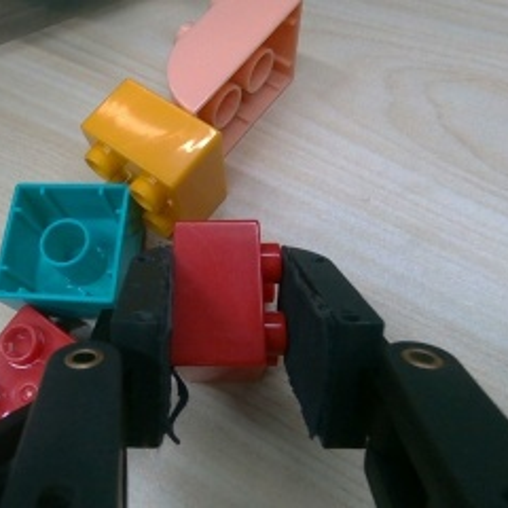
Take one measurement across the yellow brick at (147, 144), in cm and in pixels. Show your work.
Real size ≈ 4.2 cm
Edges: (104, 101), (213, 210)
Size in the image = √((213 − 104)² + (210 − 101)²) = 154 px
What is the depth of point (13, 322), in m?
0.111
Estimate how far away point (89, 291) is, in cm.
11.3
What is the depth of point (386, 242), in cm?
12.9
